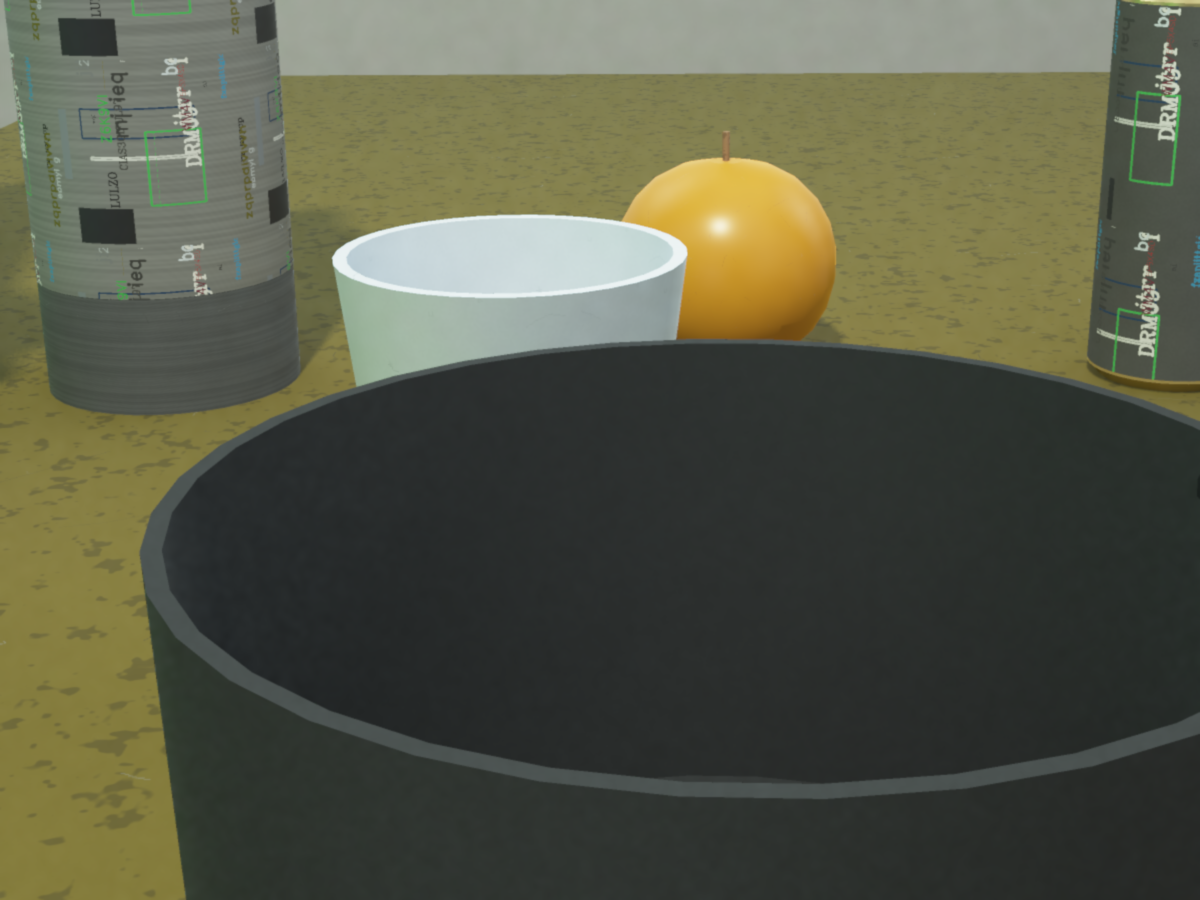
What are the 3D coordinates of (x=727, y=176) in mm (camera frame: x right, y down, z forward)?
(44, -94, 622)

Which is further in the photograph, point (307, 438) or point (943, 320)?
point (943, 320)

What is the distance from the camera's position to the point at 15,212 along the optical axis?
921 millimetres

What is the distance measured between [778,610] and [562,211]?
1.885 feet

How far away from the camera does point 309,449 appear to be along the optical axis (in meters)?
0.308

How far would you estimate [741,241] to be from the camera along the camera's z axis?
0.610m

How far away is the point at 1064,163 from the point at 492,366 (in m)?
0.752

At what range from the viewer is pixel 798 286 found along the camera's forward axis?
24.38 inches

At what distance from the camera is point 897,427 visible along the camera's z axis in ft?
1.110

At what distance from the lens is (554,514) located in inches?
13.65

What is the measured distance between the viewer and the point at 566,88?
51.48 inches

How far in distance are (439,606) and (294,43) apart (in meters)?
2.777

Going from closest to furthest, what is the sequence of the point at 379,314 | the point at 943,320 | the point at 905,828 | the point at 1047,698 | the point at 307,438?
1. the point at 905,828
2. the point at 307,438
3. the point at 1047,698
4. the point at 379,314
5. the point at 943,320

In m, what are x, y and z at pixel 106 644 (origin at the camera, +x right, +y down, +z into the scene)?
(-0.120, 0.047, 0.441)

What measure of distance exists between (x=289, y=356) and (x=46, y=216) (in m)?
0.094

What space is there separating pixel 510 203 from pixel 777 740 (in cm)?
59.8

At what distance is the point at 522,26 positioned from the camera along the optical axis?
3.004 meters

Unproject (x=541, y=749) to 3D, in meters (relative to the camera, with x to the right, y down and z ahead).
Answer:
(-0.012, 0.060, 0.360)

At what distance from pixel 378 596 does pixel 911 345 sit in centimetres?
38.8

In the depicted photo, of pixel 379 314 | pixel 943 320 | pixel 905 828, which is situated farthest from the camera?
pixel 943 320

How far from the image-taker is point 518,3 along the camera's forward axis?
2991 mm

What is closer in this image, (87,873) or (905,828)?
(905,828)
